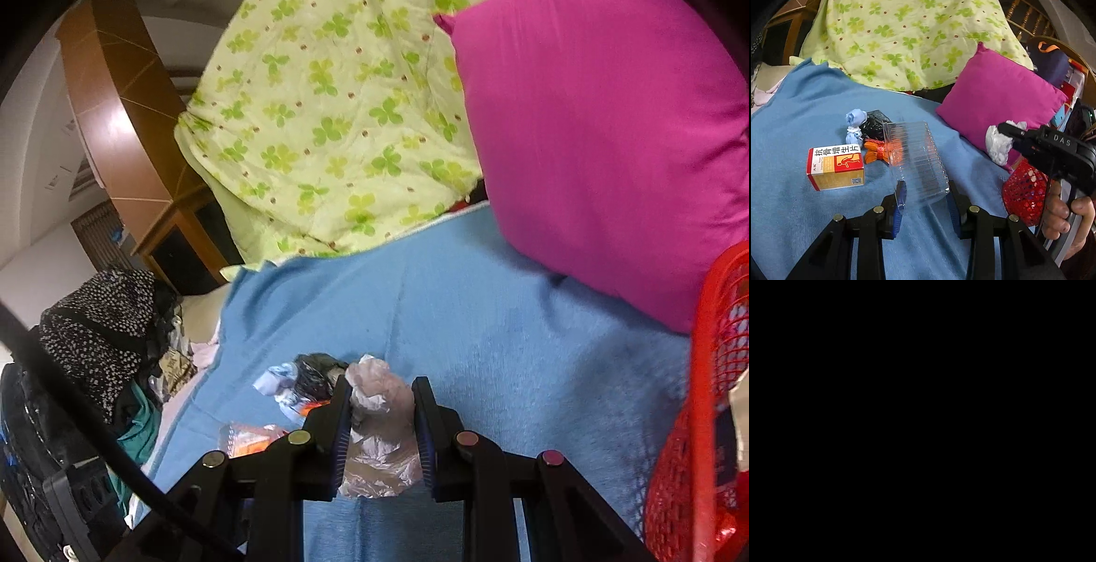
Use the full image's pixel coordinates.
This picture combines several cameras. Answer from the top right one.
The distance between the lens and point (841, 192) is 0.159 metres.
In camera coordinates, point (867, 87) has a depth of 0.544 metres.
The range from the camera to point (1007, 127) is 0.156 metres.
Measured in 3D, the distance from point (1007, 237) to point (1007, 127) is 0.144 metres.
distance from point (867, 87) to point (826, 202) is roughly 0.532 metres
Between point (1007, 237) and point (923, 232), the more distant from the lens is point (923, 232).
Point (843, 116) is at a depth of 0.303 metres.
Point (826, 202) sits 0.137 metres from the camera.
